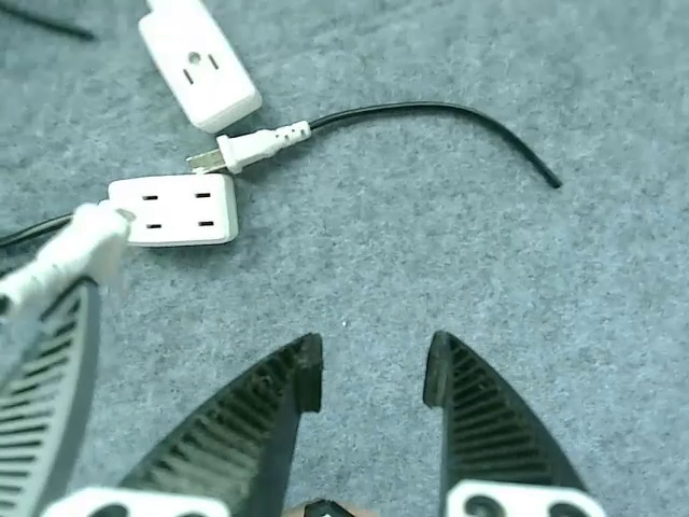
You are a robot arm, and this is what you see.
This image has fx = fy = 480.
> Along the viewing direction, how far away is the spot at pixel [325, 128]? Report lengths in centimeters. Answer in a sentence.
The spot at pixel [325, 128] appears at a camera distance of 22.1 cm.
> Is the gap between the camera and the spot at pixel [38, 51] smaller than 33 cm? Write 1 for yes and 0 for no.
1
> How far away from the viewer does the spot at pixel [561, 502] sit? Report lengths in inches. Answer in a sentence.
From the lens, the spot at pixel [561, 502] is about 2.9 in away.
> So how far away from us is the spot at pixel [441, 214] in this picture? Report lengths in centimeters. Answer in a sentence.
The z-distance from the camera to the spot at pixel [441, 214] is 22.9 cm.
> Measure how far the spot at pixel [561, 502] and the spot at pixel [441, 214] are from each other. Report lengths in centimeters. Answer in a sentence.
The distance from the spot at pixel [561, 502] to the spot at pixel [441, 214] is 16.5 cm.
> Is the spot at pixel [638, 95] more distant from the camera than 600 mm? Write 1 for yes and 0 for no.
0
